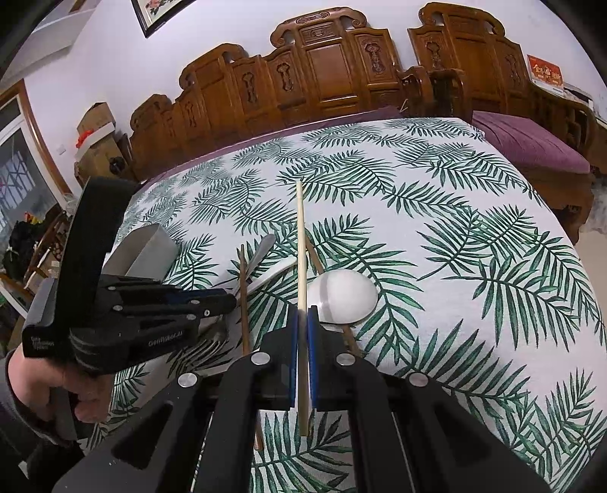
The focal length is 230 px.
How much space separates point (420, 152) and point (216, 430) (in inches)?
16.64

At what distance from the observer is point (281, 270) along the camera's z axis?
228 mm

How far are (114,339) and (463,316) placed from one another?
22.4 cm

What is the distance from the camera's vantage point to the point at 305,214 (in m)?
0.29

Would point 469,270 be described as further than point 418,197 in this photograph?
No

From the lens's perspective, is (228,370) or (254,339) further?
(254,339)

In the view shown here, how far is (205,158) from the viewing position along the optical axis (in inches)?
49.36

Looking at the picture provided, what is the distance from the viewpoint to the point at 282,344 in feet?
0.29

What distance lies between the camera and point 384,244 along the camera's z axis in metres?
0.22

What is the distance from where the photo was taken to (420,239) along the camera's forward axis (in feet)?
0.68

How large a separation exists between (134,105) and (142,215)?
1662 mm

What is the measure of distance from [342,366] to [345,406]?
0.59 inches

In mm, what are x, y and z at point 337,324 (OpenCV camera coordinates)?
(27, 53, 174)

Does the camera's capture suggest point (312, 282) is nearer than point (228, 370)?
No

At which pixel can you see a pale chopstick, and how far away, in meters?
[301,243], 0.160 meters

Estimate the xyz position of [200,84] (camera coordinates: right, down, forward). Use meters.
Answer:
(-0.654, -1.102, 1.097)

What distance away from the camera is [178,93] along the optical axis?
118.2 centimetres

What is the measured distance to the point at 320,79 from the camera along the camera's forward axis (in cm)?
95.3
